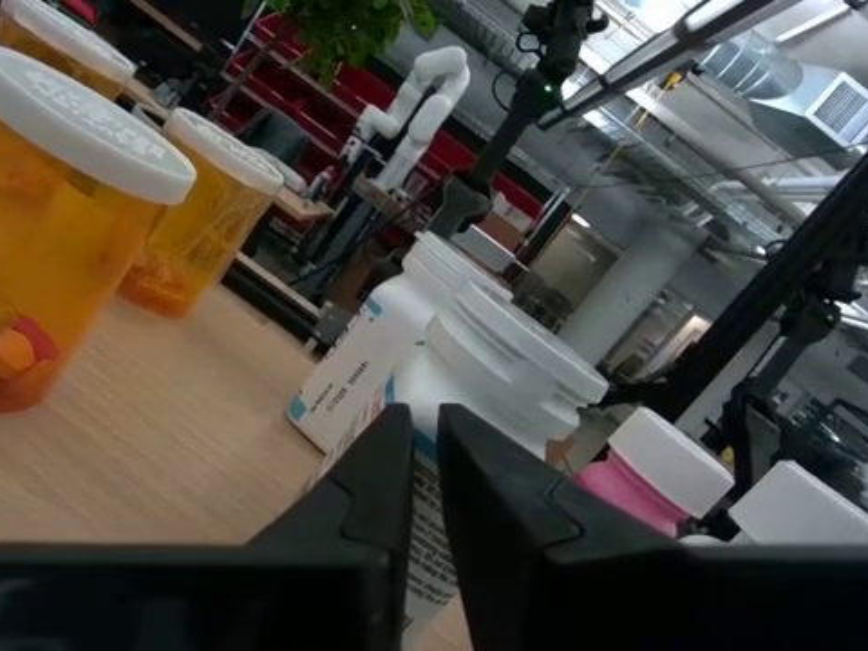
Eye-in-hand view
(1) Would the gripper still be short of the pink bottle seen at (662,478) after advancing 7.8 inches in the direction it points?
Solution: no
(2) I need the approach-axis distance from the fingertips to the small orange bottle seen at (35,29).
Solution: Roughly 5 inches.
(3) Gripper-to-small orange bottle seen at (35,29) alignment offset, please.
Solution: Go 5 inches to the left and 3 inches up.
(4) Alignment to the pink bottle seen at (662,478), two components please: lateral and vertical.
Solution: Move the gripper 4 inches to the right and 3 inches down.
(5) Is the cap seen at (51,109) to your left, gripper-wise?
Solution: yes
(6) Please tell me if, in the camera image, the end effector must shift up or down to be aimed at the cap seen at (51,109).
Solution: Up, toward the cap seen at (51,109).
